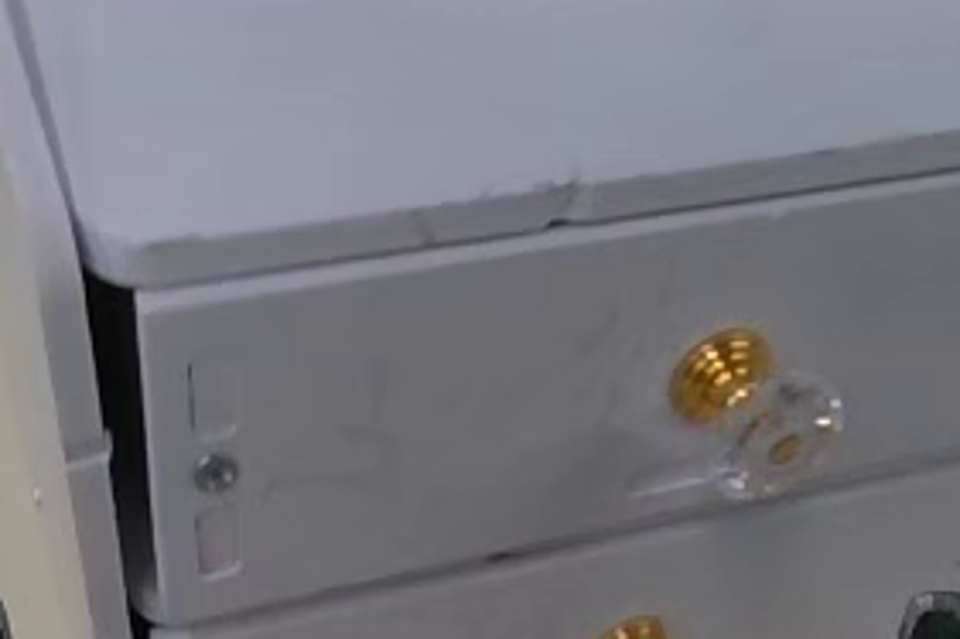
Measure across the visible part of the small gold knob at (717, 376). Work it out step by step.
Real size ≈ 1.4 cm
Edge pixels: (680, 414), (760, 334)
Apparent size = √((760 - 680)² + (414 - 334)²) = 113 px
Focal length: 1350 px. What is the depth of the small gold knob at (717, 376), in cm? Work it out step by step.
Distance = focal length · real size / apparent size = 1350 · 1.4 / 113 = 16.7 cm
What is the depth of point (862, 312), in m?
0.18
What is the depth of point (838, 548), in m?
0.21
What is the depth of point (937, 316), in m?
0.18
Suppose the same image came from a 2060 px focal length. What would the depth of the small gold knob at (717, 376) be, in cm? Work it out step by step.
Distance = focal length · real size / apparent size = 2060 · 1.4 / 113 = 25.5 cm
